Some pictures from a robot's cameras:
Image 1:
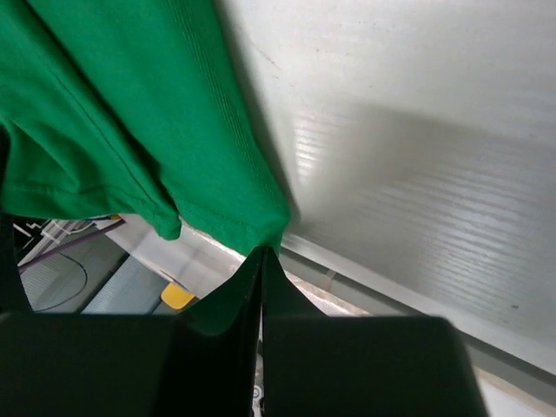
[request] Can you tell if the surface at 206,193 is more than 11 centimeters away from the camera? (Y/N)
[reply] Y.
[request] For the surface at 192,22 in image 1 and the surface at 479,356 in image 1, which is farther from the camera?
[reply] Comparing the surface at 192,22 in image 1 with the surface at 479,356 in image 1, the object at greater depth is the surface at 479,356 in image 1.
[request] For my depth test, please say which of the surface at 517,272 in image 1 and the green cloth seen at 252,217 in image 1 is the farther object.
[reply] Looking at the surface at 517,272 in image 1 and the green cloth seen at 252,217 in image 1, the one further back is the green cloth seen at 252,217 in image 1.
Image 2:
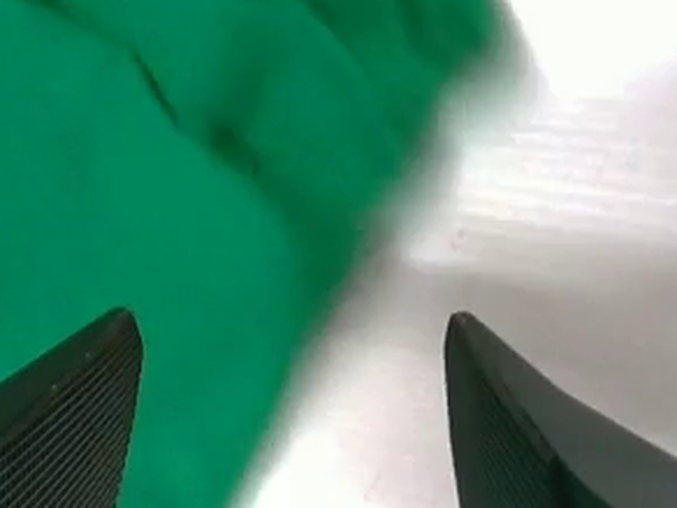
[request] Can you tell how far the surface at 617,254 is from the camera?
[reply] Measured from the camera, the surface at 617,254 is 19.9 centimeters away.
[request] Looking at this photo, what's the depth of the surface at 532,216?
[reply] The distance from the camera to the surface at 532,216 is 20.4 centimeters.
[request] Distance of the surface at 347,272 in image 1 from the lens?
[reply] The distance from the camera to the surface at 347,272 in image 1 is 16.1 centimeters.
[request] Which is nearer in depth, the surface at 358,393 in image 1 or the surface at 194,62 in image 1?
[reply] Of the surface at 358,393 in image 1 and the surface at 194,62 in image 1, the shallower in depth is the surface at 358,393 in image 1.
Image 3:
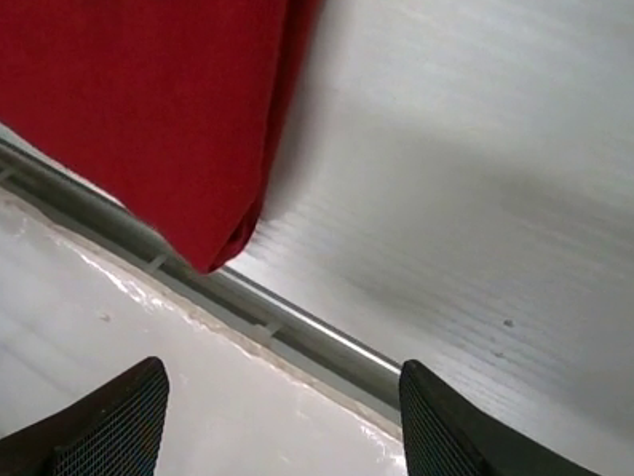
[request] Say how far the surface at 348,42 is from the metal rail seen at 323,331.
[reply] The vector from the surface at 348,42 to the metal rail seen at 323,331 has a length of 10.4 centimeters.
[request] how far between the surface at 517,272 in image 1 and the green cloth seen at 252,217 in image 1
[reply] The distance of the surface at 517,272 in image 1 from the green cloth seen at 252,217 in image 1 is about 9.4 centimeters.
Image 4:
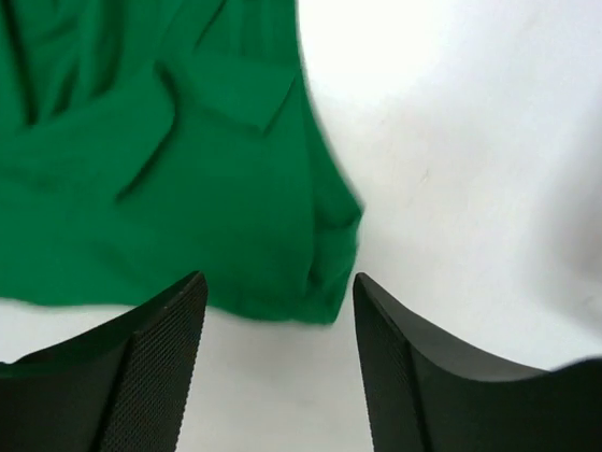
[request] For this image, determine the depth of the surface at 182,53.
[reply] The estimated depth of the surface at 182,53 from the camera is 24.0 centimeters.
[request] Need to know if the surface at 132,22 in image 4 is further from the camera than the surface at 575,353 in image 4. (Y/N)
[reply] N.
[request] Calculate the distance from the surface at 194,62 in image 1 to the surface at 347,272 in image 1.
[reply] A straight line from the surface at 194,62 in image 1 to the surface at 347,272 in image 1 would be 11.3 centimeters long.
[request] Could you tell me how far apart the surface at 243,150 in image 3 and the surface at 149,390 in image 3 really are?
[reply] Taking depth into account, the surface at 243,150 in image 3 and the surface at 149,390 in image 3 are 6.0 centimeters apart.
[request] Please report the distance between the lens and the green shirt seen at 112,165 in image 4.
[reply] The depth of the green shirt seen at 112,165 in image 4 is 25.6 centimeters.
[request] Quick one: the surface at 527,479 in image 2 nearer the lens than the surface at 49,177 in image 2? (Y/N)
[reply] Y.
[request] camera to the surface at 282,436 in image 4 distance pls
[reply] Measured from the camera, the surface at 282,436 in image 4 is 30.7 centimeters away.
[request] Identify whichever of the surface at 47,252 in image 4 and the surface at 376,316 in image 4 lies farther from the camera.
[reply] Looking at the surface at 47,252 in image 4 and the surface at 376,316 in image 4, the one further back is the surface at 47,252 in image 4.
